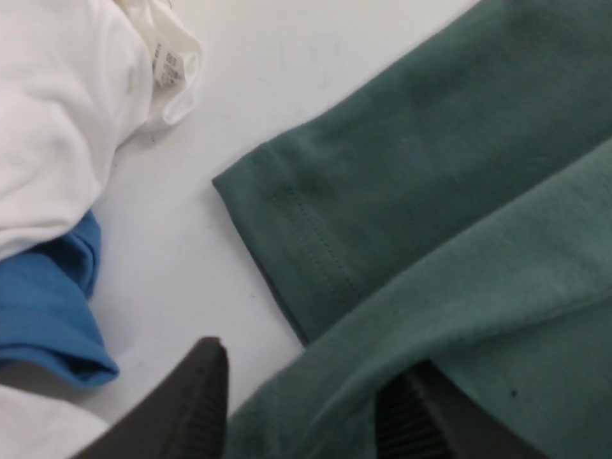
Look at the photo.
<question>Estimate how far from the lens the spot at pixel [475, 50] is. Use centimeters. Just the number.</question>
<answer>18.3</answer>
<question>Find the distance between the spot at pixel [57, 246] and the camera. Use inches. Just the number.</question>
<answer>7.8</answer>
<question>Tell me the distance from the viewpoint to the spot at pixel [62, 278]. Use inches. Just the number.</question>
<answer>7.6</answer>
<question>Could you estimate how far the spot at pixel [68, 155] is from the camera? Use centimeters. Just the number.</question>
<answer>19.4</answer>
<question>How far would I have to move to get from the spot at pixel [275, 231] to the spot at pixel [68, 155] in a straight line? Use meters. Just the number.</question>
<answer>0.075</answer>
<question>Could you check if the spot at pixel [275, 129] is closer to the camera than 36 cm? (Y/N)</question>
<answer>Y</answer>
